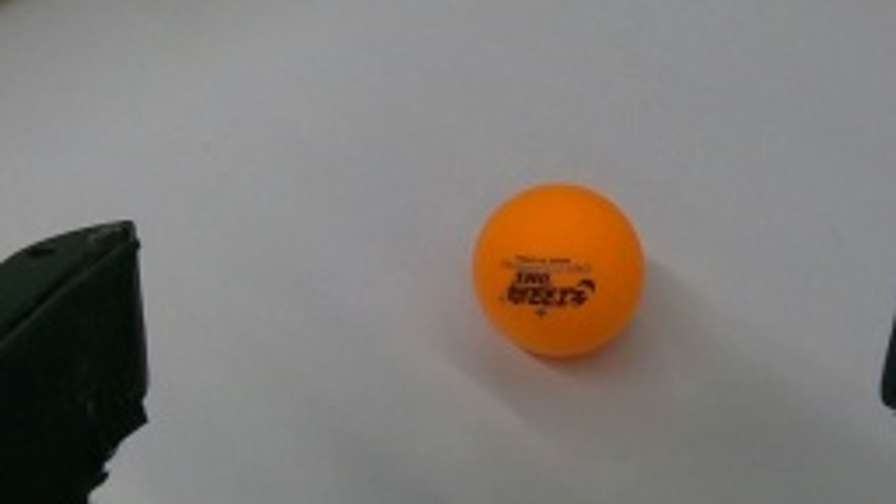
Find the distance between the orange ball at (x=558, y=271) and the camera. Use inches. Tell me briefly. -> The camera sees the orange ball at (x=558, y=271) at a depth of 6.4 inches.
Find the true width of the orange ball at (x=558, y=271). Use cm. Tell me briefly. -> The real width of the orange ball at (x=558, y=271) is roughly 3.7 centimeters.
